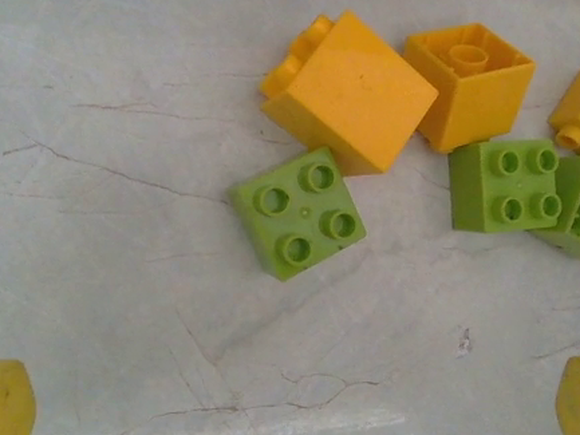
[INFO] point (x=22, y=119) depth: 15.2 centimetres
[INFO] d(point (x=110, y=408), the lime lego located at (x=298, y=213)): 8.3 centimetres
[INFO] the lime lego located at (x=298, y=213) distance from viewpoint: 15.9 centimetres
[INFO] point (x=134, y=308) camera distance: 16.4 centimetres
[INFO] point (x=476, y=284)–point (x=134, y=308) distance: 12.5 centimetres
